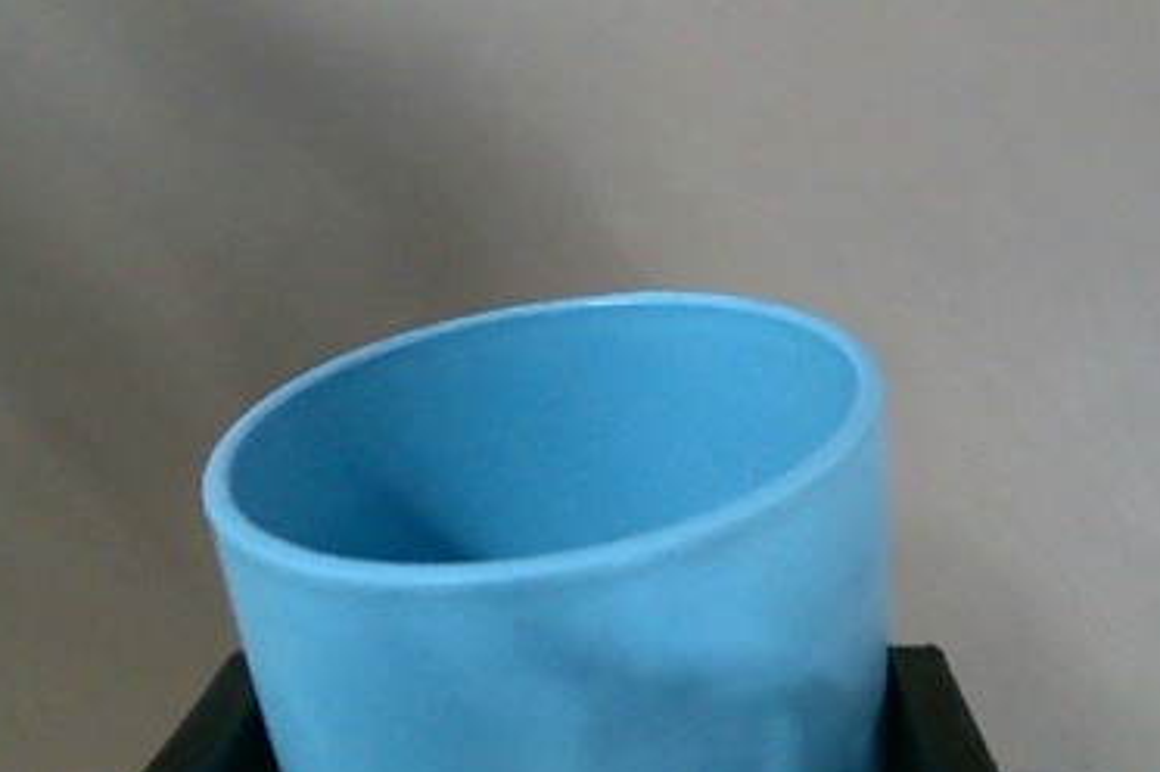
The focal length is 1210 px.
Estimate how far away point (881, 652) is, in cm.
14.1
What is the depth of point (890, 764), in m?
0.146
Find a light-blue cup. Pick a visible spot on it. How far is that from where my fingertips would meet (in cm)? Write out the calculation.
Where the fingertips would meet: pixel (591, 686), depth ≈ 16.4 cm
Light-blue cup: pixel (561, 754), depth ≈ 11.3 cm
Ahead = object depth - fingertip depth = 11.3 - 16.4 = -5.1 cm
Right of the fingertips ≈ 0.1 cm
Down from the fingertips ≈ -1.2 cm
Total distance = √(ahead² + right² + down²) = √((-5.1)² + 0.1² + (-1.2)²) = 5.2 cm
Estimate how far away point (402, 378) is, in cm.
16.5
